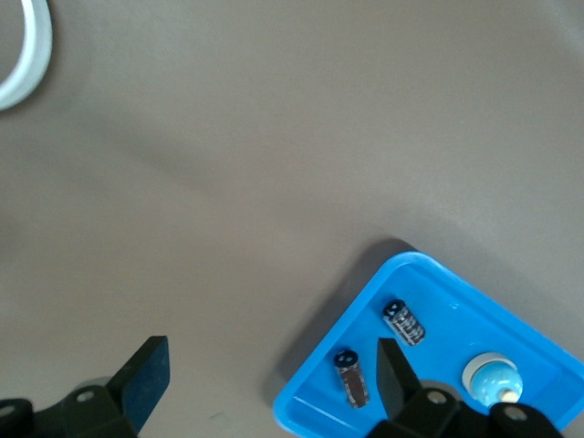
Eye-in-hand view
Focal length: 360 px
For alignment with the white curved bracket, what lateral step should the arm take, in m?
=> 0.232 m to the left
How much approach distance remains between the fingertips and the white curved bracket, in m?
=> ~0.162 m
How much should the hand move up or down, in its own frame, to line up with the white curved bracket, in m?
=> 0.173 m up
